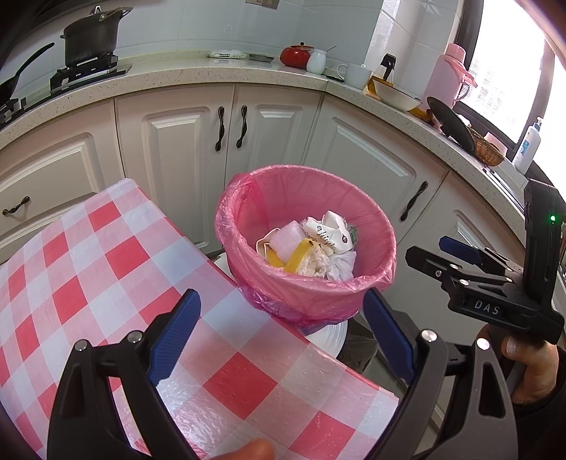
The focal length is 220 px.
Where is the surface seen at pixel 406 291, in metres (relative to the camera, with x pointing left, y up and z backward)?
(-0.376, -0.177, -0.566)

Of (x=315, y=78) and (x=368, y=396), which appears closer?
(x=368, y=396)

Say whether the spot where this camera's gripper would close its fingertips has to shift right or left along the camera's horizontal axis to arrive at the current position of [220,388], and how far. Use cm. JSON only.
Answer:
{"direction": "left", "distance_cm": 6.3}

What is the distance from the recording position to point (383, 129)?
48.3cm

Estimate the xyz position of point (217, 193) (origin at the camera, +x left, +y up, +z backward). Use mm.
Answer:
(210, 129, -676)

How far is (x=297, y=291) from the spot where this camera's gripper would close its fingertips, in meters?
0.08

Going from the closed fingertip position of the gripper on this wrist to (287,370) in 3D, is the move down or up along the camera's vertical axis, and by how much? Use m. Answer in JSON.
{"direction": "down", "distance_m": 0.115}

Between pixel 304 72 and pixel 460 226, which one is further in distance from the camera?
pixel 304 72

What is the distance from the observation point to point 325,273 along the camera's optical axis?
306 millimetres

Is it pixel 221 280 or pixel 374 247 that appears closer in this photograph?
pixel 221 280

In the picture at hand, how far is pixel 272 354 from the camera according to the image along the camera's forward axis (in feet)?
0.70

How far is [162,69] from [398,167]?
0.60 metres

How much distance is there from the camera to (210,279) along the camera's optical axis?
261 mm

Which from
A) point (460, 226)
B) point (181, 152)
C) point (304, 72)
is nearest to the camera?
point (460, 226)

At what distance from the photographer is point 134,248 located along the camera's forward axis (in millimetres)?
260

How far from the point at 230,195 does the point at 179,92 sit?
33.9 cm

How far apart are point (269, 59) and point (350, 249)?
3.218 ft

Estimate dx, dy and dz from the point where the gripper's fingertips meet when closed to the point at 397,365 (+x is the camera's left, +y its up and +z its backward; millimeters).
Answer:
(-44, -16, 67)

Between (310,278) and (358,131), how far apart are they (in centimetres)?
52.3

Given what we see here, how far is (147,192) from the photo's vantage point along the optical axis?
0.52m

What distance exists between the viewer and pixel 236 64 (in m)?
0.46

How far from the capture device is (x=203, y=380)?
175 millimetres

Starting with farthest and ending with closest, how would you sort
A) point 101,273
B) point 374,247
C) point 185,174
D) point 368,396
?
point 185,174 → point 374,247 → point 101,273 → point 368,396

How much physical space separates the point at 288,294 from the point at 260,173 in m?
0.19

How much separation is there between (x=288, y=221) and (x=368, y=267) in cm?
17.8

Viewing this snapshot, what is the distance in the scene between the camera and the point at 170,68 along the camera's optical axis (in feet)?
1.06

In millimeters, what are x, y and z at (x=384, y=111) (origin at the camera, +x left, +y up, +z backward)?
(-253, 298, -435)
